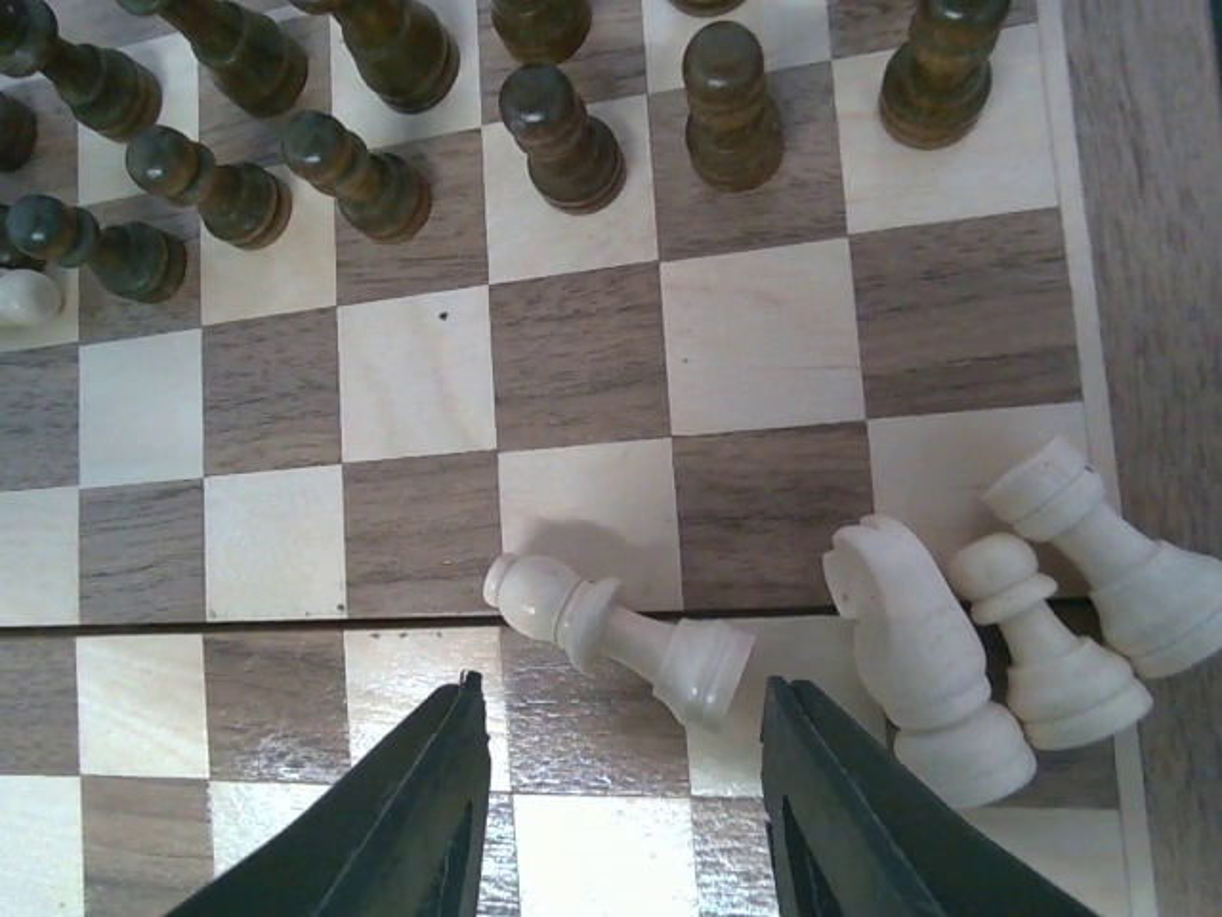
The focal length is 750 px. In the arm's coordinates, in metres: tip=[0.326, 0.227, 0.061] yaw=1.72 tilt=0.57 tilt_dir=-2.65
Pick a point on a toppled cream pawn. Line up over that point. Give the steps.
Toppled cream pawn: pixel (611, 629)
Where the gripper would land: (647, 692)
Gap right in the picture ≈ -0.005 m
Gap up in the picture ≈ 0.009 m
Picture right, in the arm's axes = (cos(yaw), sin(yaw)) = (cos(1.72), sin(1.72)) = (-0.149, 0.989)
Picture up, in the arm's axes = (-sin(yaw), cos(yaw)) = (-0.989, -0.149)
Move = gap right × picture right + gap up × picture up = -0.005 × (-0.149, 0.989) + 0.009 × (-0.989, -0.149) = (-0.008, -0.006) m
Target = tip + move = (0.326, 0.227) + (-0.008, -0.006) = (0.318, 0.221) m
Distance to move = √((-0.008)² + (-0.006)²) = 0.010 m
Lined up before the move (within 0.02 m)? 0.010 < 0.02, so yes
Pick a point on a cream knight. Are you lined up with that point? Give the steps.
Cream knight: pixel (917, 650)
Where the gripper would land: (647, 692)
Gap right in the picture ≈ 0.038 m
Gap up in the picture ≈ 0.008 m
Picture right, in the arm's axes = (cos(yaw), sin(yaw)) = (cos(1.72), sin(1.72)) = (-0.149, 0.989)
Picture up, in the arm's axes = (-sin(yaw), cos(yaw)) = (-0.989, -0.149)
Move = gap right × picture right + gap up × picture up = 0.038 × (-0.149, 0.989) + 0.008 × (-0.989, -0.149) = (-0.014, 0.036) m
Target = tip + move = (0.326, 0.227) + (-0.014, 0.036) = (0.312, 0.263) m
Distance to move = √((-0.014)² + 0.036²) = 0.039 m
Lined up (within 0.02 m)? 0.039 ≥ 0.02, so no
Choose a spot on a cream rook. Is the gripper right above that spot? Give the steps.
Cream rook: pixel (1110, 553)
Where the gripper would land: (647, 692)
Gap right in the picture ≈ 0.063 m
Gap up in the picture ≈ 0.021 m
Picture right, in the arm's axes = (cos(yaw), sin(yaw)) = (cos(1.72), sin(1.72)) = (-0.149, 0.989)
Picture up, in the arm's axes = (-sin(yaw), cos(yaw)) = (-0.989, -0.149)
Move = gap right × picture right + gap up × picture up = 0.063 × (-0.149, 0.989) + 0.021 × (-0.989, -0.149) = (-0.030, 0.059) m
Target = tip + move = (0.326, 0.227) + (-0.030, 0.059) = (0.296, 0.286) m
Distance to move = √((-0.030)² + 0.059²) = 0.066 m
Lined up (within 0.02 m)? 0.066 ≥ 0.02, so no
